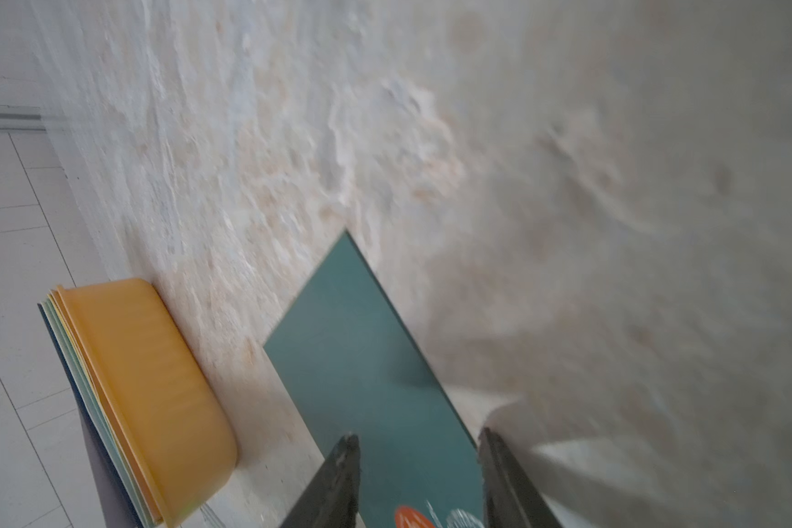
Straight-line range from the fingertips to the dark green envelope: 43 mm.
